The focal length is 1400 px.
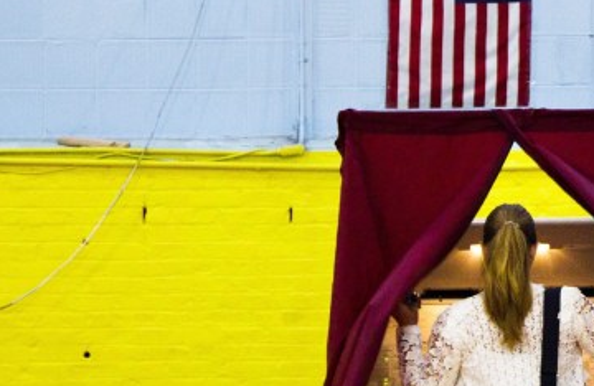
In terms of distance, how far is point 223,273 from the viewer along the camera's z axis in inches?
275

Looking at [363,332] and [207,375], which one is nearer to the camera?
[363,332]

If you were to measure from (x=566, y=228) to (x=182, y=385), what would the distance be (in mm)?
2433

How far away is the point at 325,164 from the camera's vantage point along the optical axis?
278 inches

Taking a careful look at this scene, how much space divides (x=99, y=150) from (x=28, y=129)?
1.44 feet

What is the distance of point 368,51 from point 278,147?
0.69 meters

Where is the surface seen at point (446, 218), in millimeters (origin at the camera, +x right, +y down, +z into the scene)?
(507, 87, 4789)

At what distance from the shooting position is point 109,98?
7.14 metres

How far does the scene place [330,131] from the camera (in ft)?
23.6

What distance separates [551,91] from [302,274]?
161 cm

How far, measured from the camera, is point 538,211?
284 inches

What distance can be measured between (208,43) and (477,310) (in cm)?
289

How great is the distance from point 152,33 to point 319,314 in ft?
5.48

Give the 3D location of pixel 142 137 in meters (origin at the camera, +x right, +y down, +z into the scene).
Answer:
(-0.79, -0.28, 7.15)

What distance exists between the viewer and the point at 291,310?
6.98 metres

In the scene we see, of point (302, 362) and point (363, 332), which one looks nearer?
point (363, 332)

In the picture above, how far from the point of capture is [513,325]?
466cm

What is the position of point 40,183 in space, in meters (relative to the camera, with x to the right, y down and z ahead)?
(-1.29, -0.04, 6.97)

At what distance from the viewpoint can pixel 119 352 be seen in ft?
22.8

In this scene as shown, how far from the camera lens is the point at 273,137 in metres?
7.20
